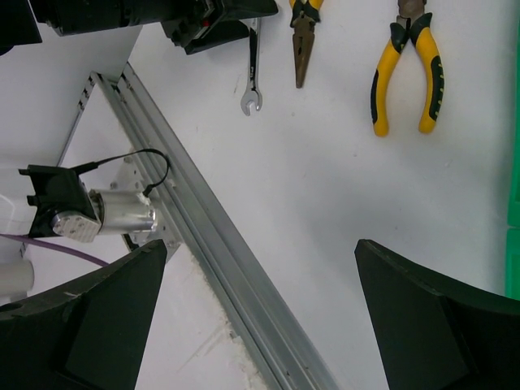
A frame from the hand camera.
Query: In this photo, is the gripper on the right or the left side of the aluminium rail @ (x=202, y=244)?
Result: Right
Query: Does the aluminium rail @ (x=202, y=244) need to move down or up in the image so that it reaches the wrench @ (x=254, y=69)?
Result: Up
